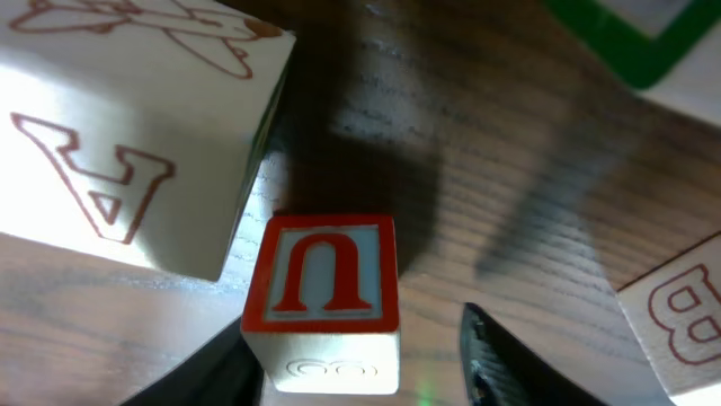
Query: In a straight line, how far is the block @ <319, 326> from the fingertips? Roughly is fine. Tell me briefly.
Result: Approximately 31 millimeters.
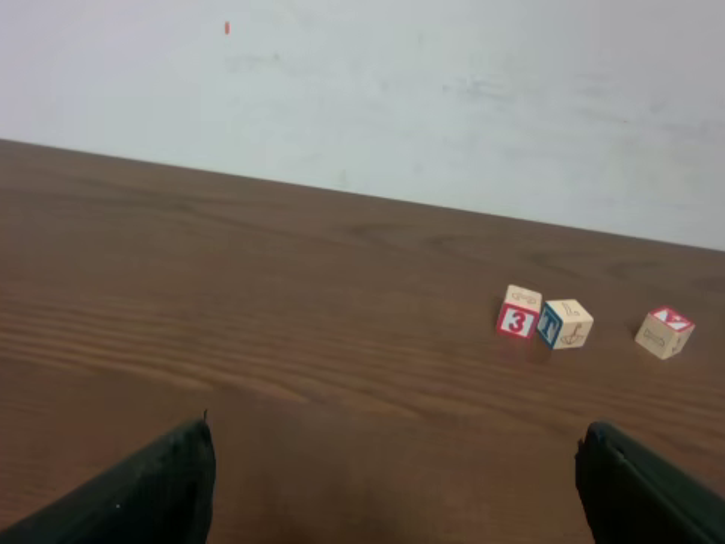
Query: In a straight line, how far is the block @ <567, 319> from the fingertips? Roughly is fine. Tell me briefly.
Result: Approximately 323 millimeters.
